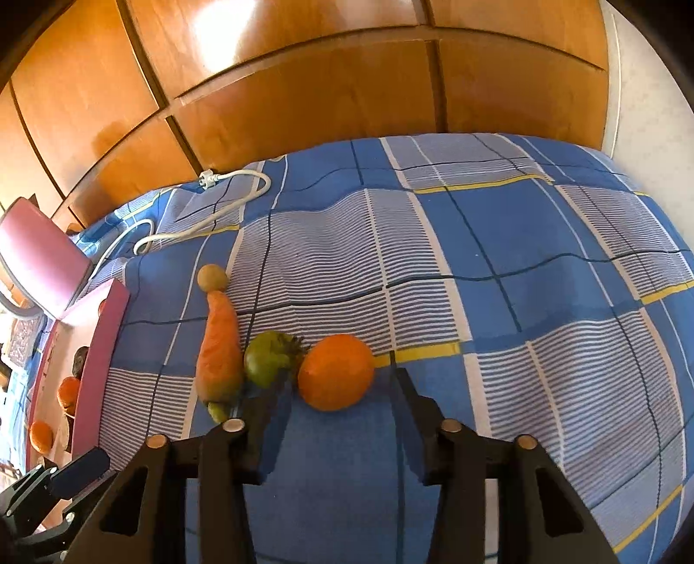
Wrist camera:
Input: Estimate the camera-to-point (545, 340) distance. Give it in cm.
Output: 11.5 cm
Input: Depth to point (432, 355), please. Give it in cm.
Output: 13.1 cm
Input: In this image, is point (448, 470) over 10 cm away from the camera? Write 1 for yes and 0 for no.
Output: 0
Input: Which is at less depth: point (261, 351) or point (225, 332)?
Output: point (261, 351)
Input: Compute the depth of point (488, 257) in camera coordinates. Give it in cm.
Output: 16.1 cm
